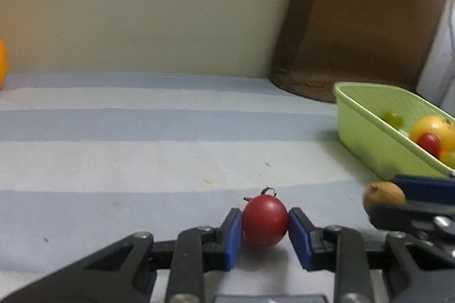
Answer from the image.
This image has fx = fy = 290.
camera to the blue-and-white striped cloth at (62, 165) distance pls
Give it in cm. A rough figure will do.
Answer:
17cm
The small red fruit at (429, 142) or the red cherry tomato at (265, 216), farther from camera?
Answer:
the small red fruit
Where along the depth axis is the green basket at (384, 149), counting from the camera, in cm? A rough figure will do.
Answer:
24cm
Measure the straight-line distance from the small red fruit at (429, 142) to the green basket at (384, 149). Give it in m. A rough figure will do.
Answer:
0.06m
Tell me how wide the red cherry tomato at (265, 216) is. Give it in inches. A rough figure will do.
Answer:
1in
